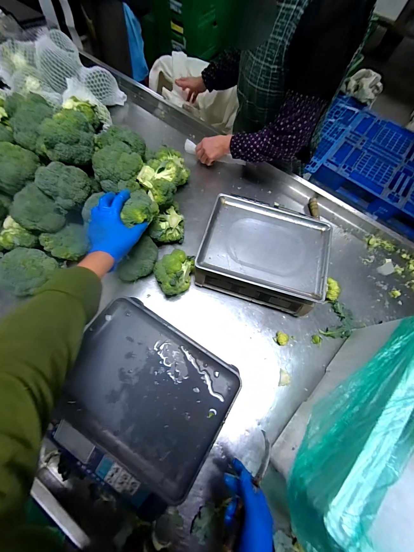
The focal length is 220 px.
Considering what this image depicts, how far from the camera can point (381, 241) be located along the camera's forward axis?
0.77 metres

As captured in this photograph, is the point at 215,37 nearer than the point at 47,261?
No

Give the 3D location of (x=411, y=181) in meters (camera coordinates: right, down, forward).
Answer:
(1.638, -0.759, 1.785)

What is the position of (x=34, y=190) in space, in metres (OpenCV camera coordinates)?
(-0.415, -0.205, 0.536)

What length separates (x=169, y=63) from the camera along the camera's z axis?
1.07 metres

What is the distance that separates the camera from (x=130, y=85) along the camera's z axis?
1038 millimetres

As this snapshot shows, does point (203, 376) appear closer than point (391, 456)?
No

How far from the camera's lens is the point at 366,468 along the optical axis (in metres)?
0.32

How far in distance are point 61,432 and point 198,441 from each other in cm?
29.4

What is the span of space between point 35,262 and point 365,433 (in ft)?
2.55

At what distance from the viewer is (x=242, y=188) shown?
822 millimetres

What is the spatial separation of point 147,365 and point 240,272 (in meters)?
0.31

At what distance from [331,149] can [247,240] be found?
1.84 m

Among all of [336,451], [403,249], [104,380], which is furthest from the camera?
[403,249]

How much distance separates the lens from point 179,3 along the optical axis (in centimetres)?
157.5

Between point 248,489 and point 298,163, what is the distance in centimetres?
93.3

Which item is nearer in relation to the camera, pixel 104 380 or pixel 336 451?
pixel 336 451

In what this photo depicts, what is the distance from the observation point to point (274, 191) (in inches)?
32.60

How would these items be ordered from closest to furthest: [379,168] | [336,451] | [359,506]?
[359,506], [336,451], [379,168]

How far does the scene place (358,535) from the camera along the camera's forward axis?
0.924 feet

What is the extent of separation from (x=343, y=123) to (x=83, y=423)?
2695 millimetres

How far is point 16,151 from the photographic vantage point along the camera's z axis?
0.55 m

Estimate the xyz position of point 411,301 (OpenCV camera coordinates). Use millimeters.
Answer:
(635, 78, 692)
